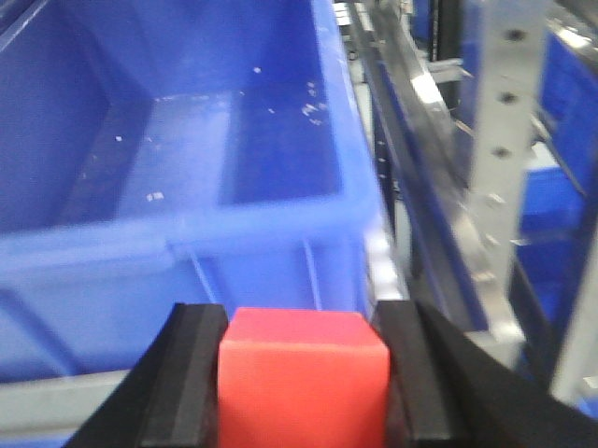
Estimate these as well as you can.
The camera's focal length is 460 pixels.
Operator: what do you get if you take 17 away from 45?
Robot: 45 minus 17 is 28.
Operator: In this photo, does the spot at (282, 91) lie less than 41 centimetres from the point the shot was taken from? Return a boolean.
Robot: false
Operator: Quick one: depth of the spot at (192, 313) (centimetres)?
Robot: I'd say 10.3 centimetres.
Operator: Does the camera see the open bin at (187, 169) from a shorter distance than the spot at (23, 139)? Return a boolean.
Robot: false
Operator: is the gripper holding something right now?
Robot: yes, there's an object held between its two fingers.
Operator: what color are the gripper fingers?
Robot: black or dark grey
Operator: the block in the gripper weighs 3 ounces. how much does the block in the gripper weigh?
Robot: it weighs 3 ounces.
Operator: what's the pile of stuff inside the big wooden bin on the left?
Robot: the big bin on the left is blue and looks like plastic rather than wood, and no pile of stuff can be seen in it.
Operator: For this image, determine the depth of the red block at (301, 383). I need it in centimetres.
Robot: It's about 8.6 centimetres away.
